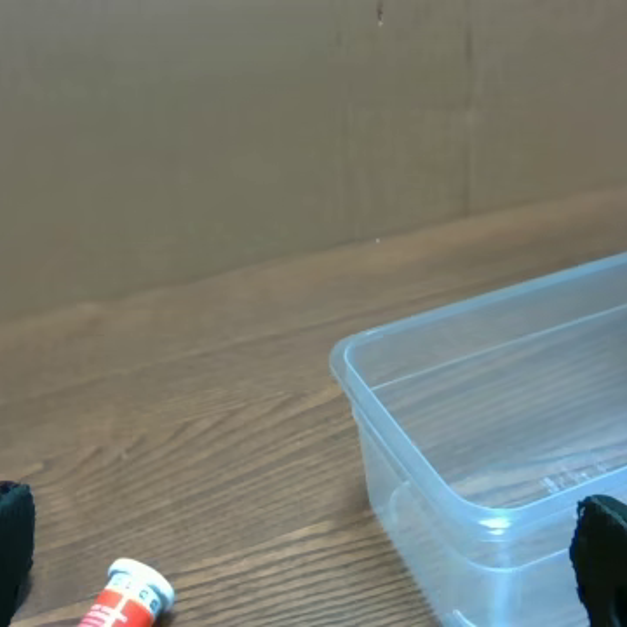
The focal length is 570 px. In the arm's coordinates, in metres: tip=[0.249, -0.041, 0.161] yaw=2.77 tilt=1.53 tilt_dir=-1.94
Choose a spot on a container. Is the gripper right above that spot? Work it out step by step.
Container: pixel (575, 385)
Going straight down, the gripper lands: below the image
Offset right in the image ≈ 0.156 m
Offset up in the image ≈ 0.226 m
Image right, in the arm's axes = (cos(yaw), sin(yaw)) = (cos(2.77), sin(2.77)) = (-0.932, 0.363)
Image up, in the arm's axes = (-sin(yaw), cos(yaw)) = (-0.363, -0.932)
Move = offset right × image right + offset up × image up = 0.156 × (-0.932, 0.363) + 0.226 × (-0.363, -0.932) = (-0.227, -0.154) m
New position = tip + move = (0.249, -0.041) + (-0.227, -0.154) = (0.022, -0.195) m
Length of the move = √((-0.227)² + (-0.154)²) = 0.274 m
Lined up (within 0.02 m)? 0.274 ≥ 0.02, so no
